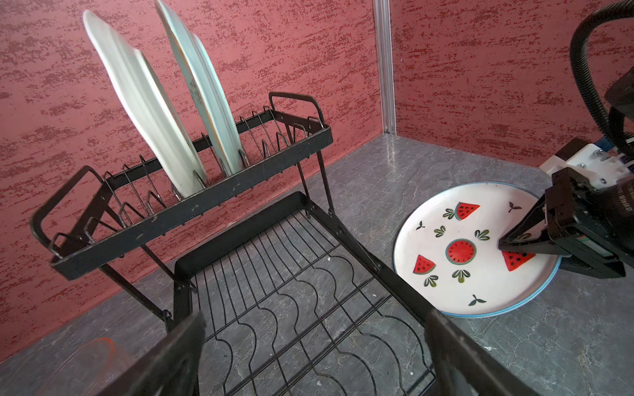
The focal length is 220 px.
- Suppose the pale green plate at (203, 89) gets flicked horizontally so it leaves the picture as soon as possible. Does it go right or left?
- Left.
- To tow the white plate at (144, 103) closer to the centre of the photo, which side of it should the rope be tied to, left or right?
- Right.
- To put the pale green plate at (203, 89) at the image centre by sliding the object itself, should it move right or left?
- Right.
